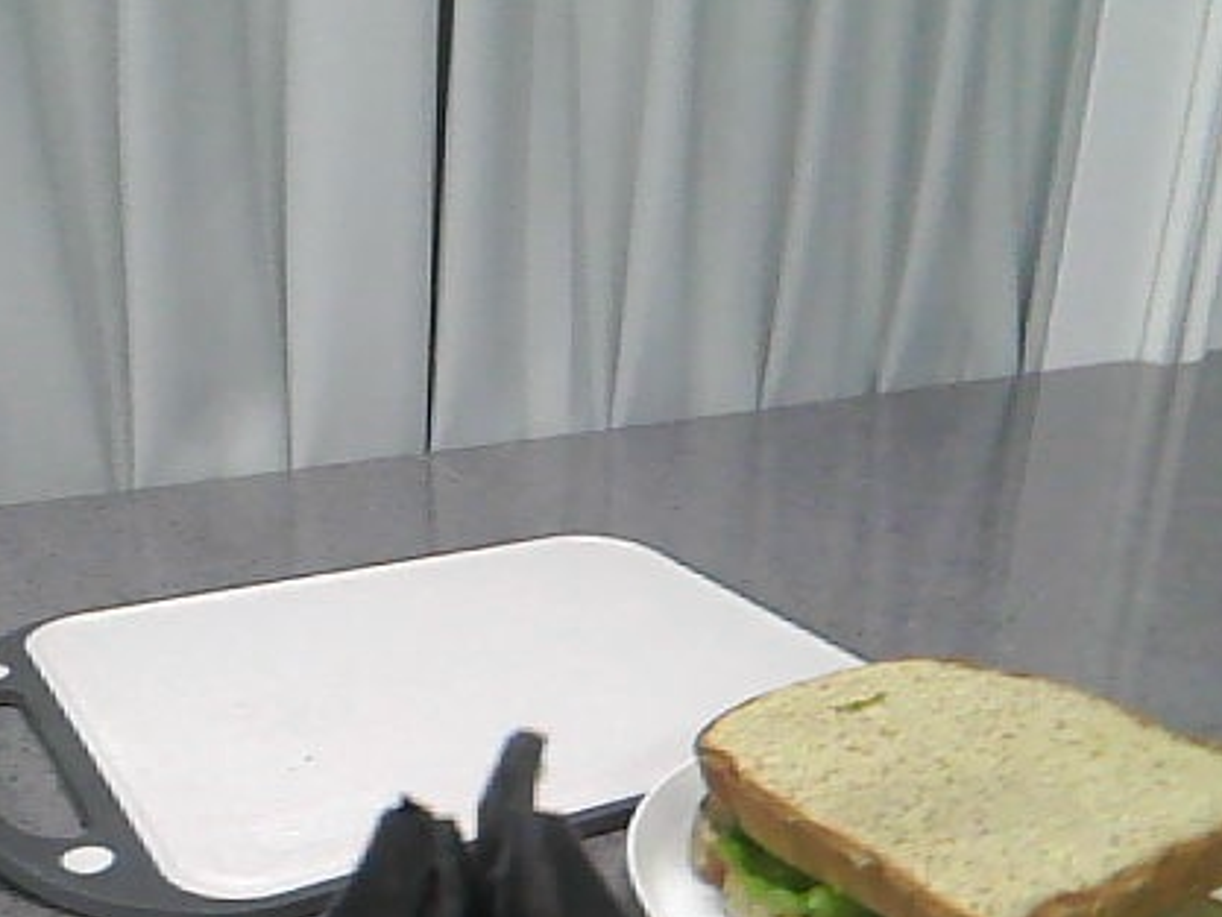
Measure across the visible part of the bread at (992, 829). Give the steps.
True span ~ 13.8 cm
Edges: (708, 727), (1188, 899)
Apparent span = sqrt((1188 - 708)**2 + (899 - 727)**2) = 510 px
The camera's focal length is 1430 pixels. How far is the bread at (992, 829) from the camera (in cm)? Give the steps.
Depth = focal length * true span / apparent span = 1430 * 13.8 / 510 = 38.7 cm
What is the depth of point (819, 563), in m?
0.72
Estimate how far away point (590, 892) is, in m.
0.10
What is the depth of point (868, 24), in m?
0.95
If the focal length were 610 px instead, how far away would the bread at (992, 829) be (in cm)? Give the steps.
Depth = focal length * true span / apparent span = 610 * 13.8 / 510 = 16.5 cm
